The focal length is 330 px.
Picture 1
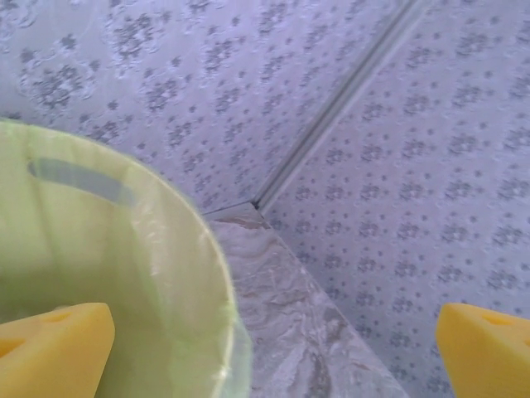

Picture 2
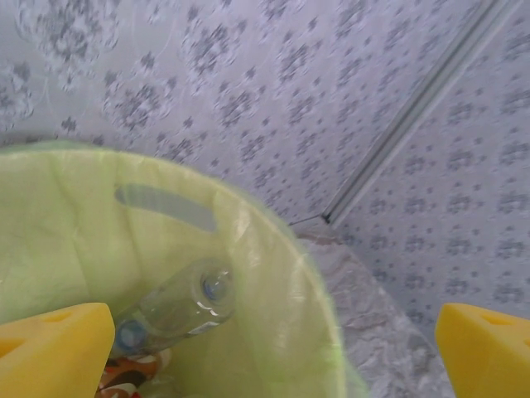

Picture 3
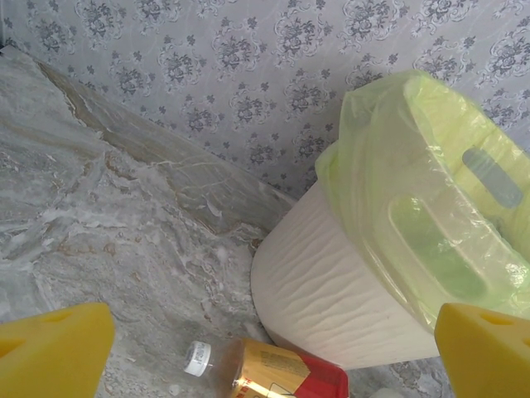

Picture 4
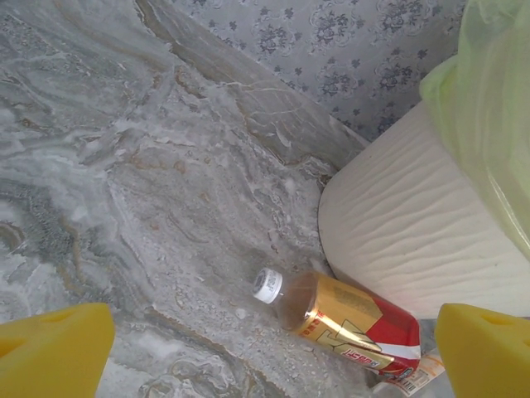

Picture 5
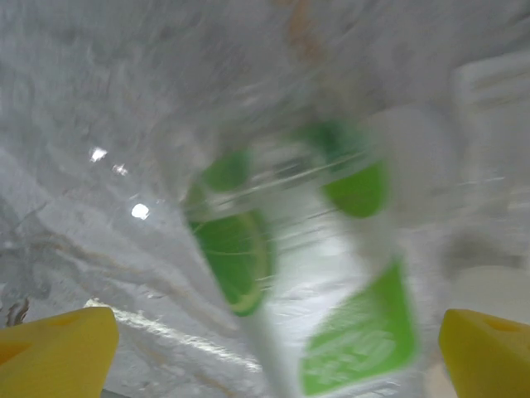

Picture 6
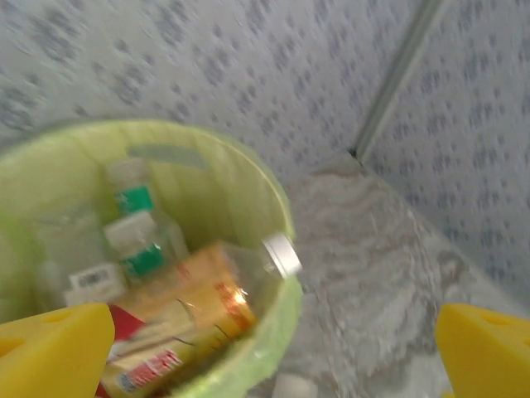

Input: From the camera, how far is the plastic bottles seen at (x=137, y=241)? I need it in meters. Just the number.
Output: 0.270
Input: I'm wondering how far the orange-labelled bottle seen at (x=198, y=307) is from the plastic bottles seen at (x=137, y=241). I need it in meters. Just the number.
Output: 0.097
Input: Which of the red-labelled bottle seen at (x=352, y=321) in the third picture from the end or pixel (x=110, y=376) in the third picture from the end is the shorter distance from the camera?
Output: pixel (x=110, y=376) in the third picture from the end
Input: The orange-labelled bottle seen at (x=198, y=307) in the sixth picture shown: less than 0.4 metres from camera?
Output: Yes
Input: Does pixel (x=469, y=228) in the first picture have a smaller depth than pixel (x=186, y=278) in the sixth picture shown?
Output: No
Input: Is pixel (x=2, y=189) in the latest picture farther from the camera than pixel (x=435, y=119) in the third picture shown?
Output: No
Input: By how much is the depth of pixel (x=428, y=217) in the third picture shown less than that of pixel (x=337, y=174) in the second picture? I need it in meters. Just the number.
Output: 0.481
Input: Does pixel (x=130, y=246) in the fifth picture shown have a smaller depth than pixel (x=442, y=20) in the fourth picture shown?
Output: Yes
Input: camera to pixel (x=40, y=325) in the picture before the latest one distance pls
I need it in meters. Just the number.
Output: 0.075
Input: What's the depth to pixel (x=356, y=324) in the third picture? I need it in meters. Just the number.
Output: 0.319
